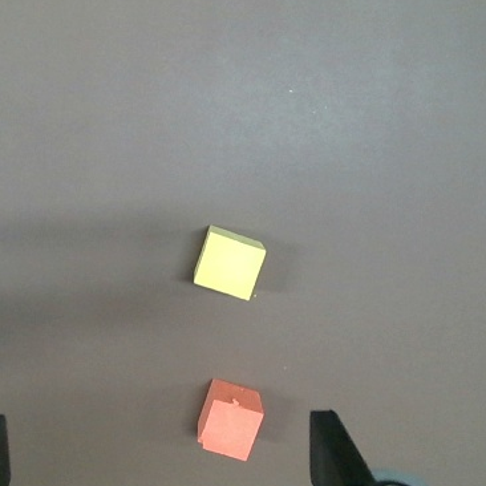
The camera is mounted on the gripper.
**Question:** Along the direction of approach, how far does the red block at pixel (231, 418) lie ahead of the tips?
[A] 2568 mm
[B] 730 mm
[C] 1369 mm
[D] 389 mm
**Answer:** D

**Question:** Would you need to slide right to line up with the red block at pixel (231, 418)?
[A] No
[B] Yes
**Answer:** B

